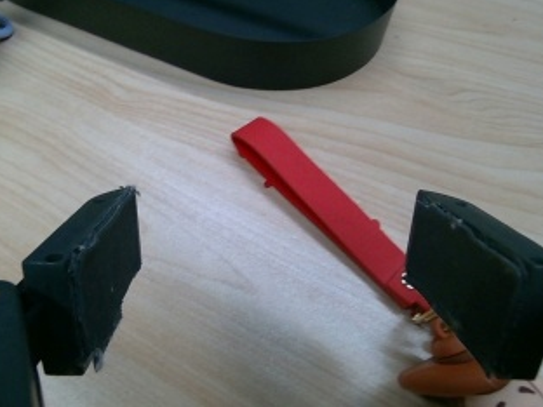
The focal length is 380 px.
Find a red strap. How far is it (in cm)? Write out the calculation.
Position in the image: (275, 157)
Opposite edges: (242, 127), (427, 305)
Size in pixels = √((427 − 242)² + (305 − 127)²) = 257 px
Actual size ≈ 10.4 cm
Distance = focal length × actual size ÷ size in pixels = 380 × 10.4 ÷ 257 = 15.4 cm
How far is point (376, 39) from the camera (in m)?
0.208
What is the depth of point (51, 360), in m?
0.070
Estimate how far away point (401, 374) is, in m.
0.122
